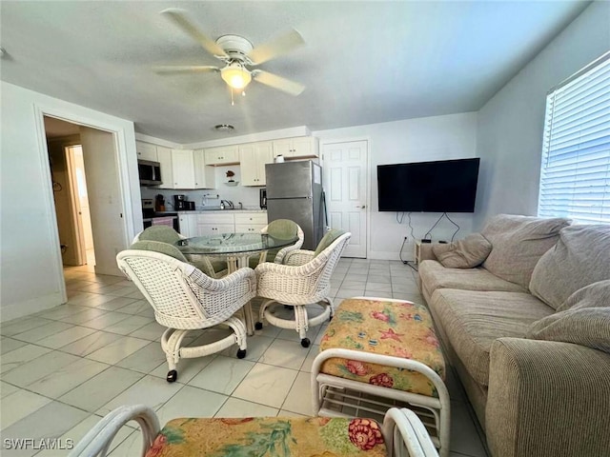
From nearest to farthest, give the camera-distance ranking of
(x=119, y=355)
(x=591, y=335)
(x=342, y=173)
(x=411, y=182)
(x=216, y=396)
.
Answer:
(x=591, y=335) < (x=216, y=396) < (x=119, y=355) < (x=411, y=182) < (x=342, y=173)

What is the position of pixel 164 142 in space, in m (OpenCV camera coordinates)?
(-2.74, -1.68, 4.63)

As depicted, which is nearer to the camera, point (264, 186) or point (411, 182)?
point (411, 182)

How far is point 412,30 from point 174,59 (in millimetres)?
1919

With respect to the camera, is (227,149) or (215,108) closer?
(215,108)

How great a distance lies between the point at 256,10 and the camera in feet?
5.04

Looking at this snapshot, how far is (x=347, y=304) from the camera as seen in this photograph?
1.55 m

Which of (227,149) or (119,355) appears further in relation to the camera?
(227,149)

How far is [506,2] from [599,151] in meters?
1.14

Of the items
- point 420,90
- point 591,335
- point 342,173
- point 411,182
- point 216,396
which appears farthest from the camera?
point 342,173

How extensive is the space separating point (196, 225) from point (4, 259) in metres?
2.71

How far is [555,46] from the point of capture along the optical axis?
189 centimetres

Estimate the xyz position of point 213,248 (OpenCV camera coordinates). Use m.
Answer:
(-0.73, 0.16, 1.88)

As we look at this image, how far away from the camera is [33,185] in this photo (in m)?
2.54

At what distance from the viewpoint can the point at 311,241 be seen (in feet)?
12.7

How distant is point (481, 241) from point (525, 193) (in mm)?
718

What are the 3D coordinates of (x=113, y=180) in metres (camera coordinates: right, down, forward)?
(-2.77, -0.70, 3.46)

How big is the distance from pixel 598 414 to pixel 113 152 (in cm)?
473

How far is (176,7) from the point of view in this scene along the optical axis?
1493 millimetres

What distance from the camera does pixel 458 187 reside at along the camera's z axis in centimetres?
326

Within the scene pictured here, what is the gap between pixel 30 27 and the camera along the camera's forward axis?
64.7 inches

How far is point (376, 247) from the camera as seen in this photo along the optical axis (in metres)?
4.27

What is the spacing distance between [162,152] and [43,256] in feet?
8.44
